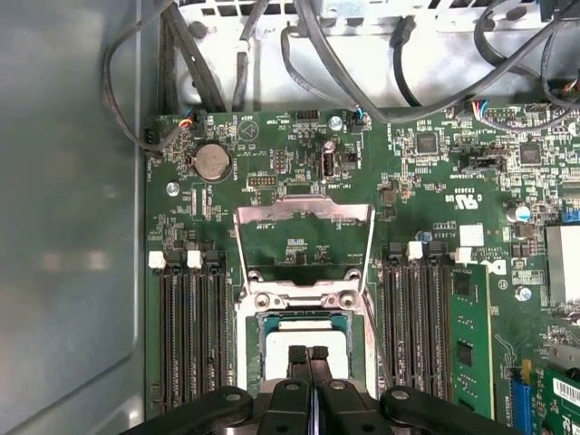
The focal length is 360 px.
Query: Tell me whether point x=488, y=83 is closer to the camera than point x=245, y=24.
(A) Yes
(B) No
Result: A
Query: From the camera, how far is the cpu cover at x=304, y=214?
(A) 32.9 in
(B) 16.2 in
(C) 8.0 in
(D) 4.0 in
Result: C
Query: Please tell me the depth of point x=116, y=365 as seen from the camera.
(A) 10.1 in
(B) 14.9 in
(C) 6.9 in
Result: C
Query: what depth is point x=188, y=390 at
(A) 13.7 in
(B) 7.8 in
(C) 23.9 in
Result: B
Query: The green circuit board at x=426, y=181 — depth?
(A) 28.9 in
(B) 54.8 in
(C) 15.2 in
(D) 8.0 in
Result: D
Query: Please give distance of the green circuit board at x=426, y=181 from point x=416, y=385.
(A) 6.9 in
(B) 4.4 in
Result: B
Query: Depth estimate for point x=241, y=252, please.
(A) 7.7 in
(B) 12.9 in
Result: A
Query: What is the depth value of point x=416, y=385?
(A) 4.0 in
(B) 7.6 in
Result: B
